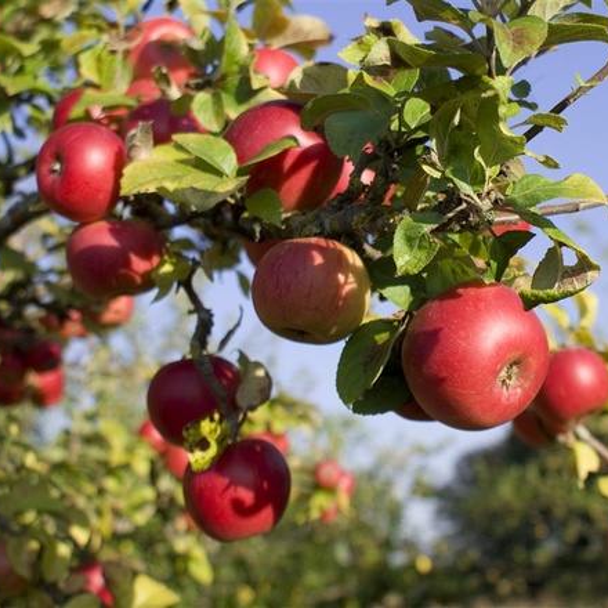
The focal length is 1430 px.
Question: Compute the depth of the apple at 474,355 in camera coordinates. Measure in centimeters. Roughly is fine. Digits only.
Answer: 71

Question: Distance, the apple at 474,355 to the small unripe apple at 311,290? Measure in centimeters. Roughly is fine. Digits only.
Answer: 9

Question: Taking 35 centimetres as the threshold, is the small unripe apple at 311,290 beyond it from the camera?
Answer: Yes

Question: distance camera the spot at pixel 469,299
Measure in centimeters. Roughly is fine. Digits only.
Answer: 72

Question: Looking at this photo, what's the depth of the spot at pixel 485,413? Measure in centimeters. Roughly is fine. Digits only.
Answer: 72

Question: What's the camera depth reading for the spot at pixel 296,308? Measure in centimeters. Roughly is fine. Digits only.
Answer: 75

